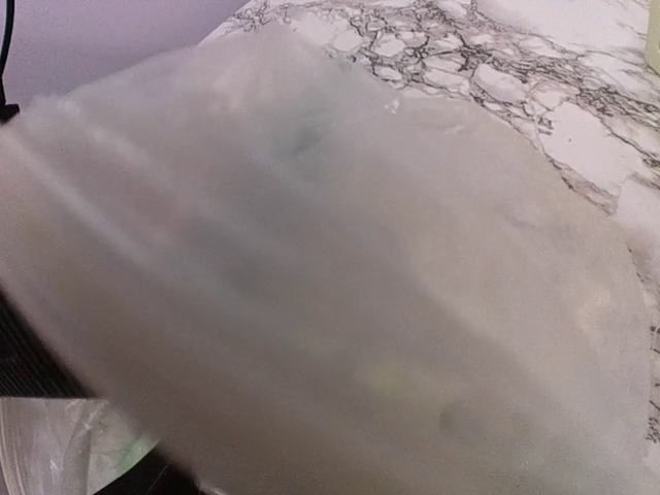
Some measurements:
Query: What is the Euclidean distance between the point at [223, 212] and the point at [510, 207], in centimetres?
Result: Roughly 15.9 centimetres in a straight line.
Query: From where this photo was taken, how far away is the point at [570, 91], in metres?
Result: I'd say 0.156 metres.
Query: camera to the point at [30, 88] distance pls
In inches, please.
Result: Roughly 13.5 inches.
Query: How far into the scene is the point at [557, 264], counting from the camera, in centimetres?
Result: It's about 13.0 centimetres away.
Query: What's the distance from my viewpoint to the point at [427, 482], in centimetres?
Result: It's roughly 11.4 centimetres from the lens.
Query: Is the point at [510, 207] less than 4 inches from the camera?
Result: No.
